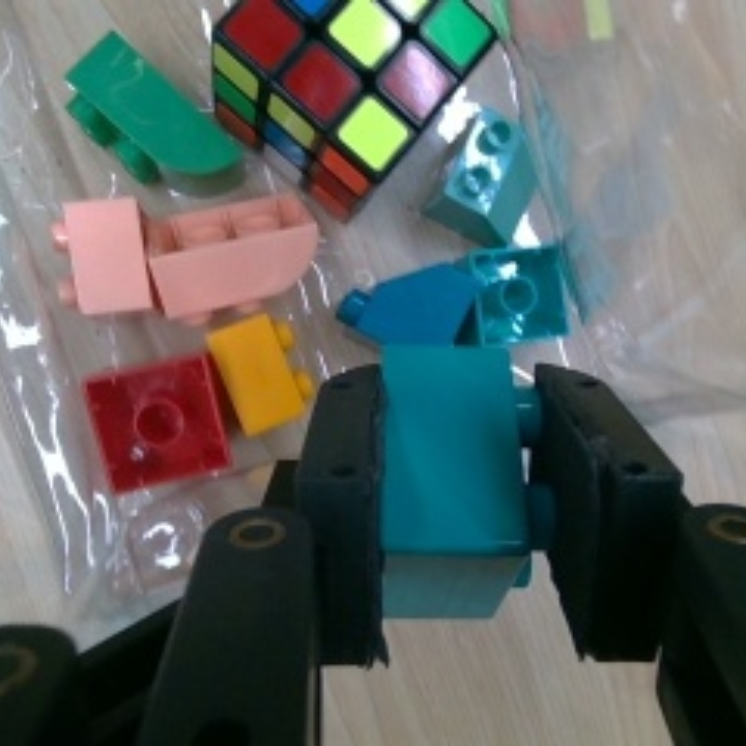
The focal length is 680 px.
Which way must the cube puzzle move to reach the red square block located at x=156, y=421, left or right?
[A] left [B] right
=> [A] left
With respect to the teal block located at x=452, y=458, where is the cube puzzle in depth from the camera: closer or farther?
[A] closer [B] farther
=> [B] farther
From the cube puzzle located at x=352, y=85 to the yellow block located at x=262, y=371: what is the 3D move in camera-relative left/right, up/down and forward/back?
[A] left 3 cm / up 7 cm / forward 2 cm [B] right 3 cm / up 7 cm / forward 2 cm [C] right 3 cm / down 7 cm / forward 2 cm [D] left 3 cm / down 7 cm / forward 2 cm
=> [D] left 3 cm / down 7 cm / forward 2 cm
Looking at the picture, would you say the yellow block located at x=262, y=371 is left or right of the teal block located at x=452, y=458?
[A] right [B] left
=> [B] left
